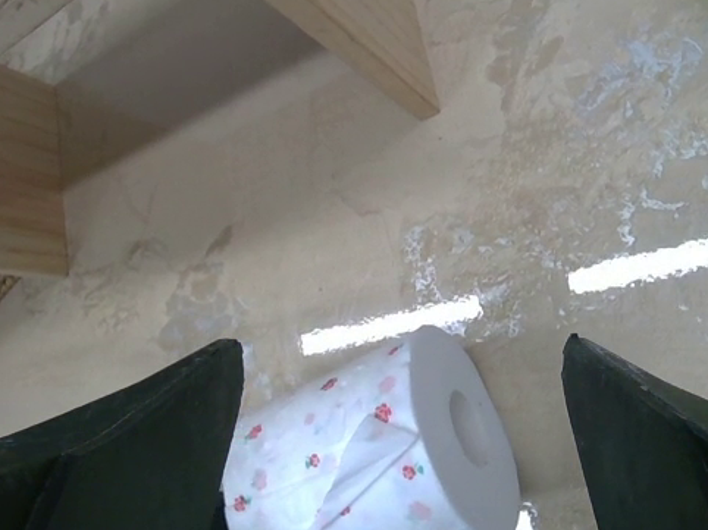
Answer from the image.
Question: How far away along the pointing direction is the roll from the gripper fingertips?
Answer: 1.3 cm.

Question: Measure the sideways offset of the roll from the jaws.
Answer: 1.0 cm to the left.

